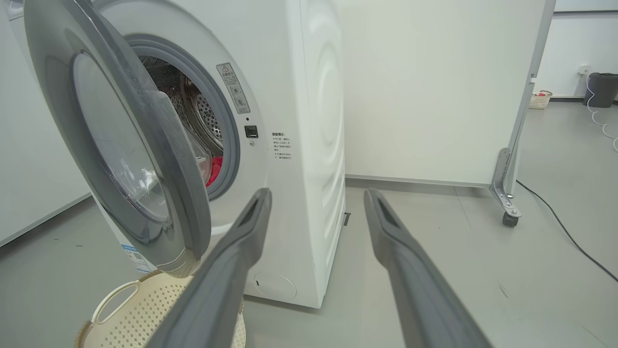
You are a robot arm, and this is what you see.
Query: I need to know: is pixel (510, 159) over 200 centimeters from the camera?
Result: No.
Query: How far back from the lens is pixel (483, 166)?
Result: 92.7 centimeters.
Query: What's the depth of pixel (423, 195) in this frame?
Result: 107.8 centimeters.
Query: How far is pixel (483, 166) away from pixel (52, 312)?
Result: 154.1 centimeters.
